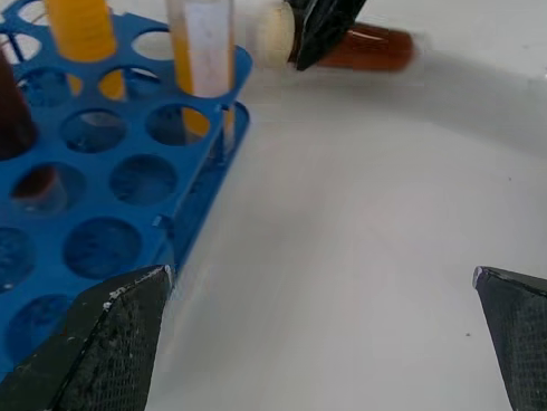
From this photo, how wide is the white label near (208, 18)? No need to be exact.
2 cm.
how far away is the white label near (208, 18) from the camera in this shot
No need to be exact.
18 cm.
